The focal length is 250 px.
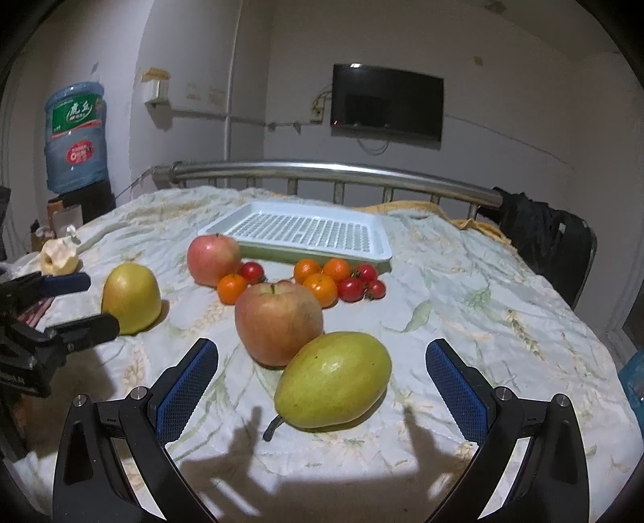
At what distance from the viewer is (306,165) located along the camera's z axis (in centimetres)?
66.7

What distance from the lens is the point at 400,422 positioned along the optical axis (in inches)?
6.01

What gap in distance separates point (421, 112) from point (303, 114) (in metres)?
0.818

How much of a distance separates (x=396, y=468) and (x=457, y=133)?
188.3 cm

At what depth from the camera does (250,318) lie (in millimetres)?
181

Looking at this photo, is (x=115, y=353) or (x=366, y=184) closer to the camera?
(x=115, y=353)

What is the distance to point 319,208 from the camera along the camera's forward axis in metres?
0.569

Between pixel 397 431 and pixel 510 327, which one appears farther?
pixel 510 327

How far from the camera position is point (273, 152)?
5.480 feet

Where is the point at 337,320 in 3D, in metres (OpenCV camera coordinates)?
(0.019, 0.056, 0.266)

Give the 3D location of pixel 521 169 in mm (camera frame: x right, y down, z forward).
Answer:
(1563, -772, 1325)

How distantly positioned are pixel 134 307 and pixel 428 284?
0.379 metres

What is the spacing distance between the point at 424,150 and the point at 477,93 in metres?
0.672

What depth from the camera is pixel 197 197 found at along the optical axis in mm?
621

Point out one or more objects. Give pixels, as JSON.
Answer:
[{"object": "water jug", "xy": [76, 134]}]

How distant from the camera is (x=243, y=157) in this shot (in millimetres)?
1407

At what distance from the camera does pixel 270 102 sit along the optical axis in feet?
4.885
